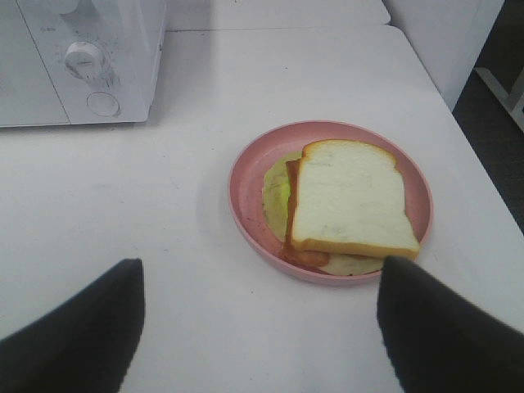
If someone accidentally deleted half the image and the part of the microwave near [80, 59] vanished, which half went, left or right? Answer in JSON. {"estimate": "left"}
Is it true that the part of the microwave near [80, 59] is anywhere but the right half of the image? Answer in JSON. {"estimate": "yes"}
